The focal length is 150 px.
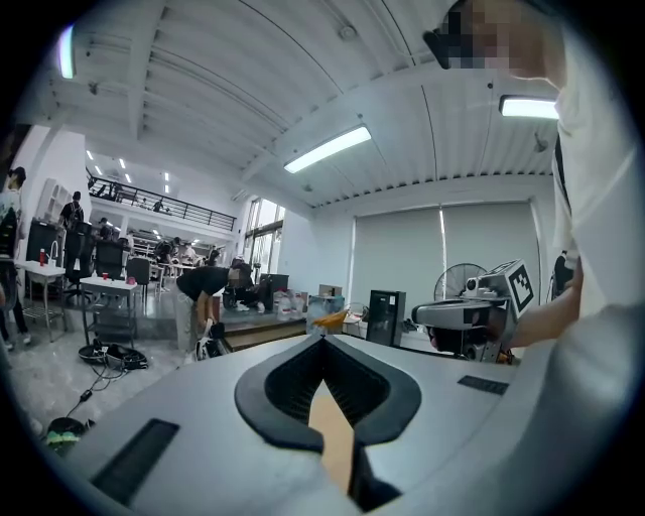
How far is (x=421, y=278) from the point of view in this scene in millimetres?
2374

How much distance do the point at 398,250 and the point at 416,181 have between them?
4.329ft

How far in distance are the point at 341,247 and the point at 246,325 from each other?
97.00 inches

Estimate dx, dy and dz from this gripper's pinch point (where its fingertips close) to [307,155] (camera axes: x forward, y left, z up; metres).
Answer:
(1.502, 0.200, 1.239)

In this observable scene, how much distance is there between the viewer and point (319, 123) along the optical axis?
1469 millimetres

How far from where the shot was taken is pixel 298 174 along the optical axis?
8.407ft

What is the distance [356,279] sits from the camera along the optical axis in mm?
3135

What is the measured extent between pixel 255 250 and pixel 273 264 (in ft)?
5.26

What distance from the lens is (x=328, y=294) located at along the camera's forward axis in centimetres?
319.4

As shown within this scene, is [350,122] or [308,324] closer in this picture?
[350,122]

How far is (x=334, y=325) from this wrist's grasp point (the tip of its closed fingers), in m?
2.25

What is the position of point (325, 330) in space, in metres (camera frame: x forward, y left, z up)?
(2.596, -0.019, -1.386)

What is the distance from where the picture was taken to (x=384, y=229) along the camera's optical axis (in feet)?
9.64

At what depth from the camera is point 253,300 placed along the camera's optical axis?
3.21 metres

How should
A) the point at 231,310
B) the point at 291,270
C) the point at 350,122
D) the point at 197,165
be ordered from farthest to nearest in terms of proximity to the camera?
the point at 291,270 → the point at 231,310 → the point at 197,165 → the point at 350,122

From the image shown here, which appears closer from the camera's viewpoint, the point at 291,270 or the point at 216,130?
the point at 216,130

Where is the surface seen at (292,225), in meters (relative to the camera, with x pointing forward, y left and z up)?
(4.435, 0.937, 0.886)

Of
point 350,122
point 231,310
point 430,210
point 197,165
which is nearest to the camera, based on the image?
point 350,122

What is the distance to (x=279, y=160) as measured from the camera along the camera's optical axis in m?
2.02

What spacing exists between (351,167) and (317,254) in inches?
83.53

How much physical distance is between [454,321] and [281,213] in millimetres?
5871

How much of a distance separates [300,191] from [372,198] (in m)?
1.55

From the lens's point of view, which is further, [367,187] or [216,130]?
[367,187]

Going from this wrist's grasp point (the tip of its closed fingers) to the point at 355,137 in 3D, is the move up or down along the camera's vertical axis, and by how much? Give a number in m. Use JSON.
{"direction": "up", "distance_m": 1.249}

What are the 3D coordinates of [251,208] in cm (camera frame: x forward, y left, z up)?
(732.4, 381.7, 245.6)

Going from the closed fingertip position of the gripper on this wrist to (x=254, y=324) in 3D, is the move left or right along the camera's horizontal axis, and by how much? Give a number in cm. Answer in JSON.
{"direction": "left", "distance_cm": 127.9}

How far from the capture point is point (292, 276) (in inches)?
162.63
